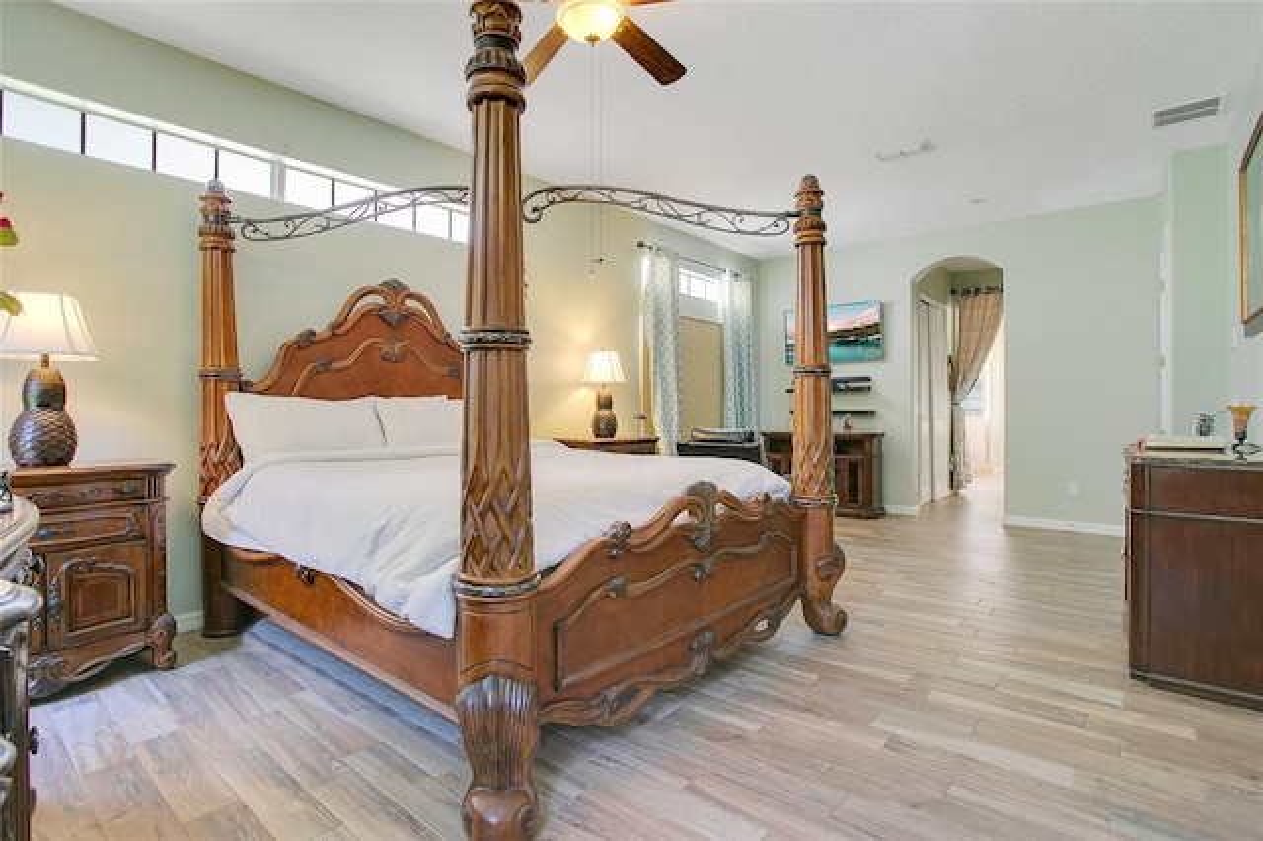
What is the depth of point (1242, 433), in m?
2.482
